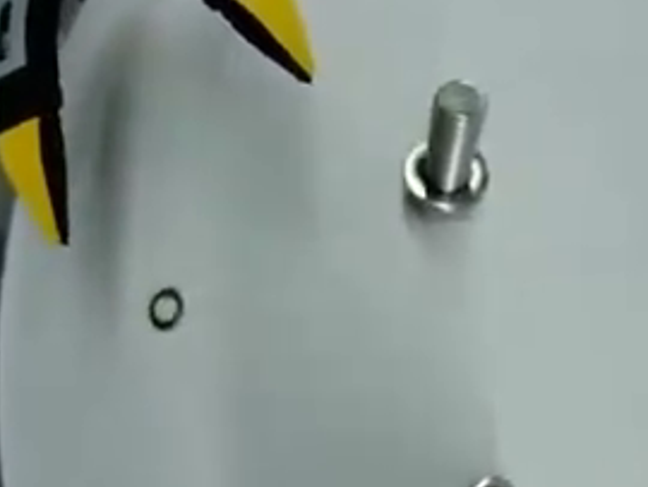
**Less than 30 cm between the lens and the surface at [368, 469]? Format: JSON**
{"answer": true}

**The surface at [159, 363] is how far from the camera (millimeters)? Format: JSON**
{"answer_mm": 213}

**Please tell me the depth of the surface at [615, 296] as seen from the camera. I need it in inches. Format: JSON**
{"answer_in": 7.6}

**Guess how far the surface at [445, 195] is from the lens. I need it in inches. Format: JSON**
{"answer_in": 8.1}

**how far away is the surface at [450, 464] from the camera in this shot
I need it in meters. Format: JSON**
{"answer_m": 0.178}

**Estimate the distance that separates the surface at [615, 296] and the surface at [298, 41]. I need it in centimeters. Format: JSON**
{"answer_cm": 17.0}

